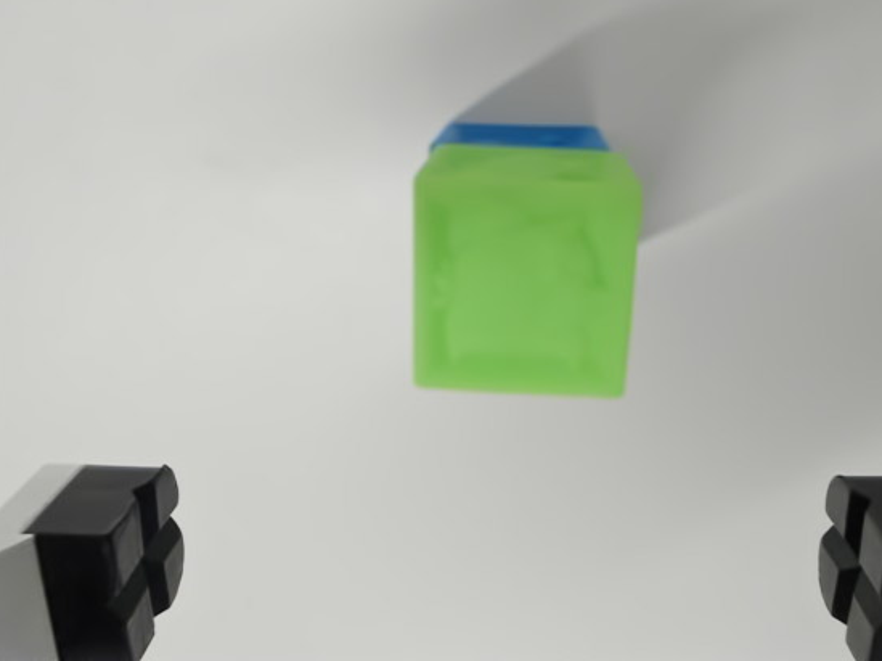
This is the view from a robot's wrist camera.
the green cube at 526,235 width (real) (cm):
5
